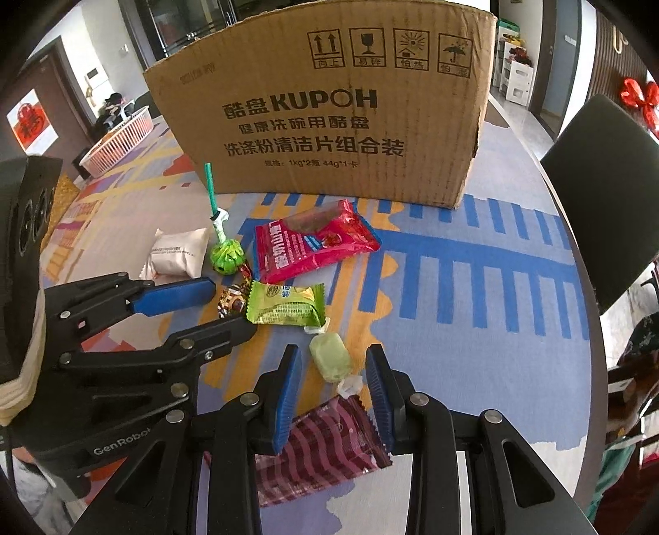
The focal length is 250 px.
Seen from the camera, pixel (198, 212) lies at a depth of 21.7 cm.
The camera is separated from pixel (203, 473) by 10.5 cm.
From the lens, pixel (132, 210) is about 25.6 cm away.
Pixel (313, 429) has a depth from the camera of 10.9 cm.
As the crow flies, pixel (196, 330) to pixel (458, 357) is 13.6 cm.
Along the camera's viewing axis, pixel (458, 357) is 12.4 cm out.
